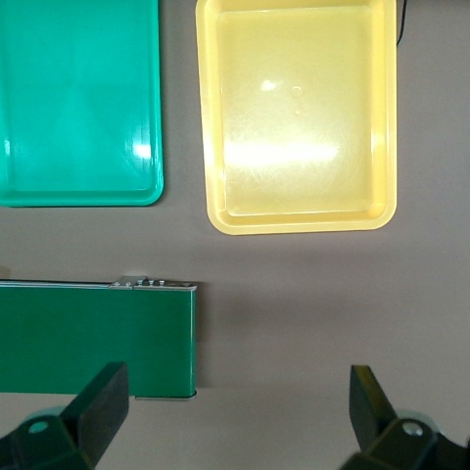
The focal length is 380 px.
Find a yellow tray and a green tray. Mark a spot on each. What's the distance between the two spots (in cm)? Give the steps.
Yellow tray: at (299, 72), depth ~ 53.0 cm
Green tray: at (66, 69), depth ~ 52.9 cm
Offset across the image ~ 32.8 cm
Depth offset = 53.0 - 52.9 = 0.1 cm
Straight-line distance = sqrt(offset across the image**2 + depth offset**2) = sqrt(32.8**2 + 0.1**2) = 32.8 cm
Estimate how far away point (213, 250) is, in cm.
55.9
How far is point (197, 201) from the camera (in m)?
0.551
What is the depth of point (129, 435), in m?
0.594
